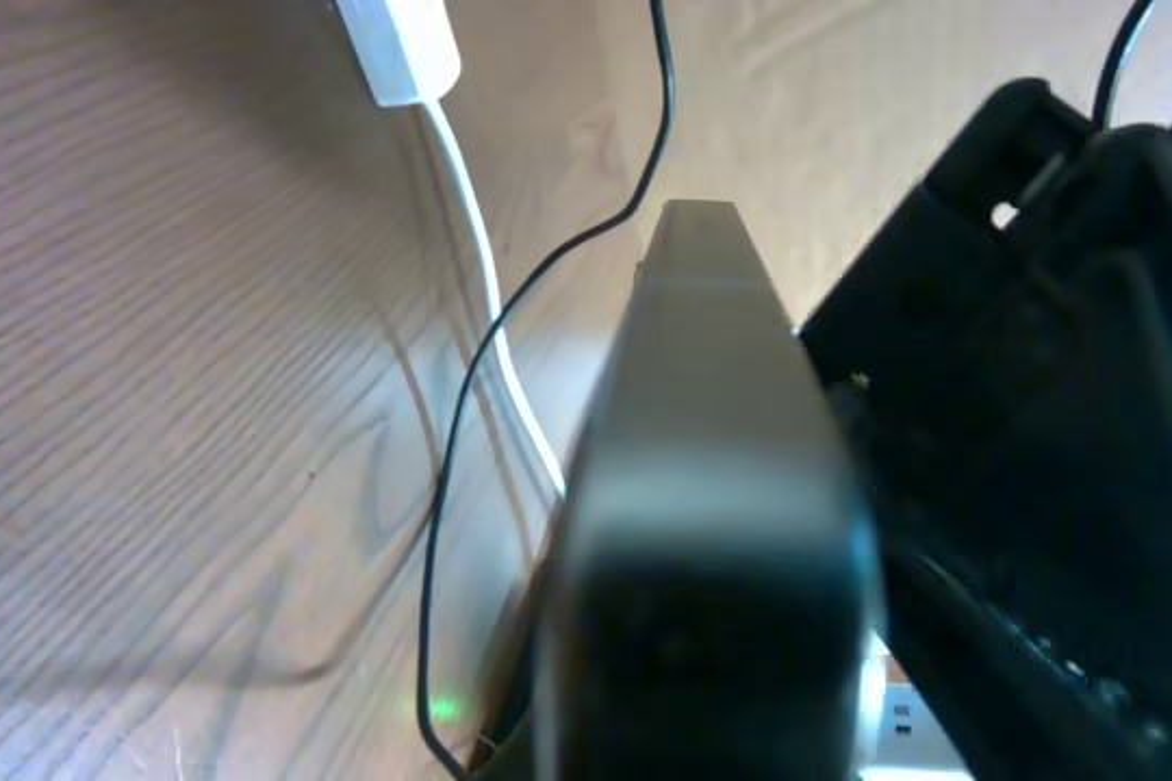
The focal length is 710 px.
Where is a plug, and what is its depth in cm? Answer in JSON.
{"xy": [404, 55], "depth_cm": 31.9}
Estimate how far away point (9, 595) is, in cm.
17.4
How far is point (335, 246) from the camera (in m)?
0.30
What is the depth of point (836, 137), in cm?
72.3
